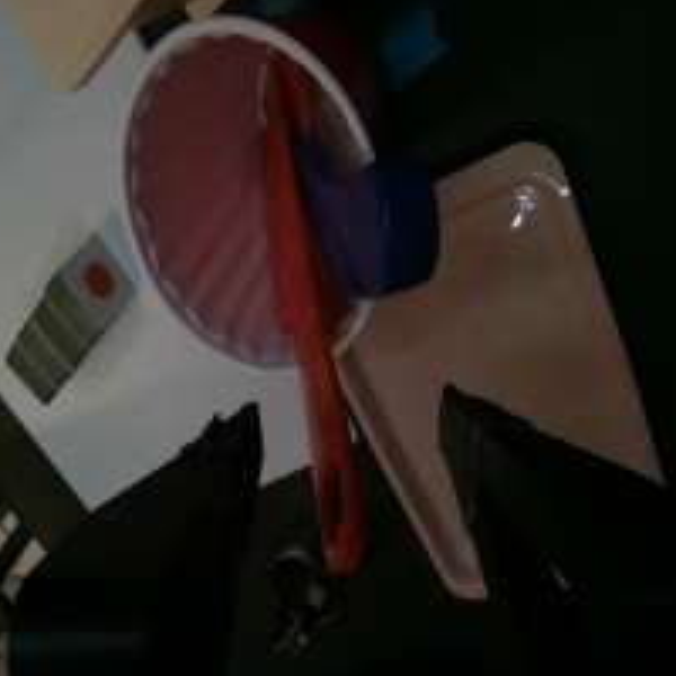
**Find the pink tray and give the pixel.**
(532, 302)

